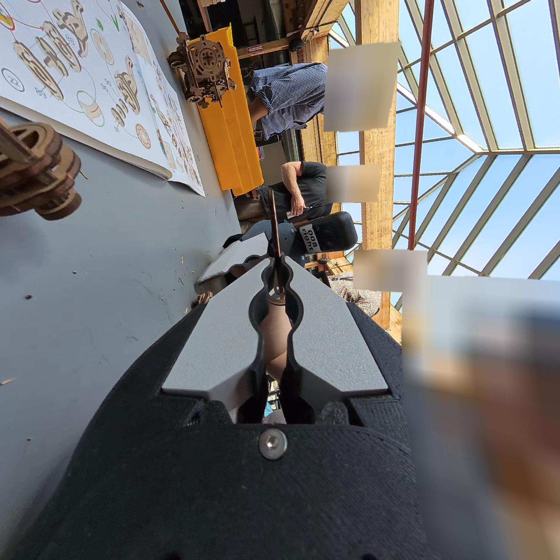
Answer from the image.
How far is the yellow bin at x=230, y=136 from where the picture was taken? Answer in cm.
51.3 centimetres

Tell me the distance from the camera to the built model at x=203, y=69. Answer in cm.
34.9 centimetres

How much farther off is the spot at x=226, y=92 than the spot at x=23, y=207? Answer in cm.
41.5 centimetres

Can you tell how far the spot at x=217, y=381 is from the camera? Answer in cm.
6.7 centimetres

Which of these is closer to the viewer: the spot at x=93, y=184 or the spot at x=131, y=367?
the spot at x=131, y=367

How far away does the spot at x=494, y=258 sit from the point where this was shot? Answer in cm.
485.0 centimetres

Range to the spot at x=453, y=29? Answer in cm.
423.1 centimetres

Checking: how far is the built model at x=203, y=69 from the yellow bin at x=230, y=136? Answer in cm.
16.5 centimetres

